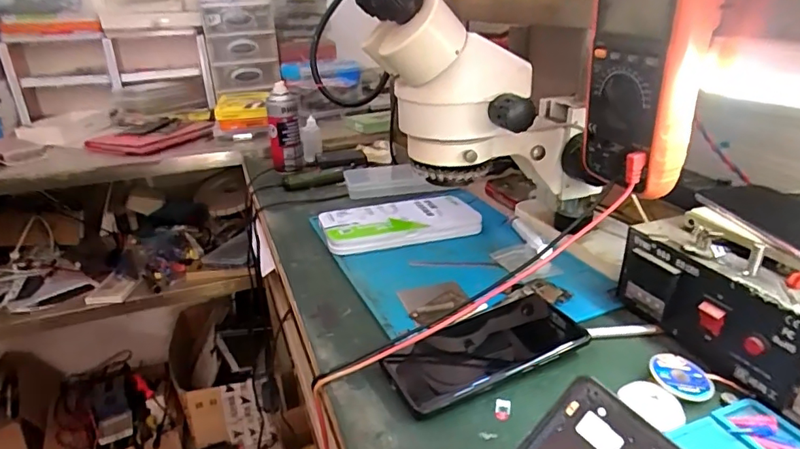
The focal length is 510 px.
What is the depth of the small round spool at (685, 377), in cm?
39.5
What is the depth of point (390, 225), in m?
0.661
